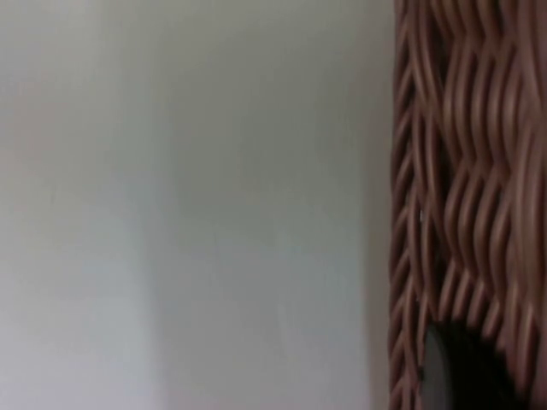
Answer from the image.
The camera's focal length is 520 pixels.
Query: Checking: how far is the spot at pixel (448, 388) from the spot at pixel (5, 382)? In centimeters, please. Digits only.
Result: 13.0
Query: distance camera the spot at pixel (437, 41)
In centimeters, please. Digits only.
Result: 14.2
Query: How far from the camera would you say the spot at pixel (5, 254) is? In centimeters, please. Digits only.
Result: 14.9
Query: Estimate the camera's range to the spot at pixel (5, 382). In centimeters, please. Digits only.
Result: 15.4
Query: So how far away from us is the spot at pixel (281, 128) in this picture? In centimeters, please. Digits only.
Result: 16.0
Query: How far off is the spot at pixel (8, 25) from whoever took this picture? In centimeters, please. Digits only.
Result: 13.7
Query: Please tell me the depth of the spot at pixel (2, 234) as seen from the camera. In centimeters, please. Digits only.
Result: 14.8
